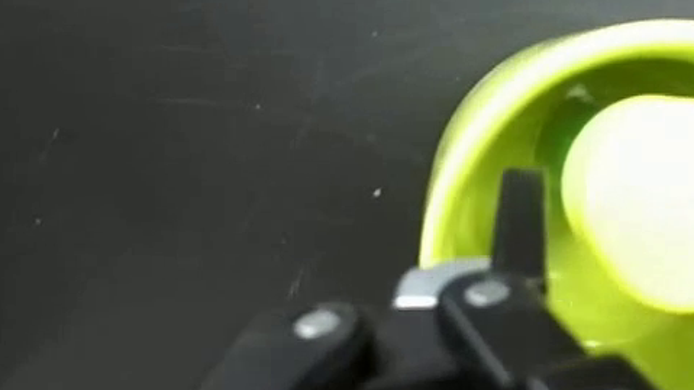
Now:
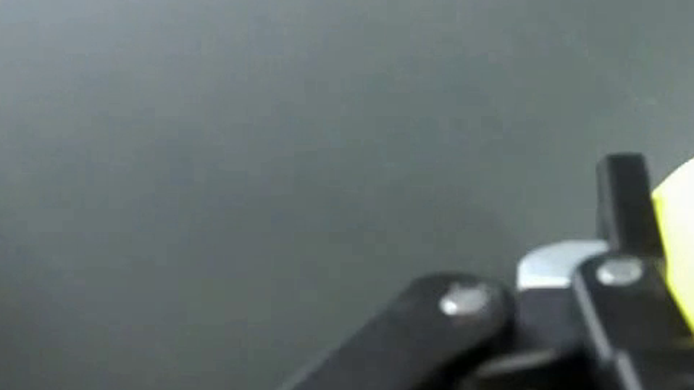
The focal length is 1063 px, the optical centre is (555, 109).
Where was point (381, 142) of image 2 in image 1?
out of view
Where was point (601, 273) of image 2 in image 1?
on the gripper
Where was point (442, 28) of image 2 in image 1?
out of view
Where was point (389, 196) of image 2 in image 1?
out of view
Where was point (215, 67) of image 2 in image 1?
out of view
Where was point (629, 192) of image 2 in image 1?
on the gripper
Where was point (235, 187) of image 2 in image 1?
out of view
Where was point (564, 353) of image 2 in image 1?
on the gripper
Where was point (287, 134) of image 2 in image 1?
out of view
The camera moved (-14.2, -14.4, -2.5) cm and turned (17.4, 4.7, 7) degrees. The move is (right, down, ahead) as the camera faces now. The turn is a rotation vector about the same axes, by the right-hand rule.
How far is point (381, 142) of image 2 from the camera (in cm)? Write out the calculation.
Same point in image 1: out of view, so can't triangulate
Depth by eye ≈ 31.2 cm
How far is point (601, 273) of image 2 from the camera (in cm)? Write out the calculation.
Same point in image 1: it moves with the camera, so can't triangulate
Depth by eye ≈ 12.7 cm
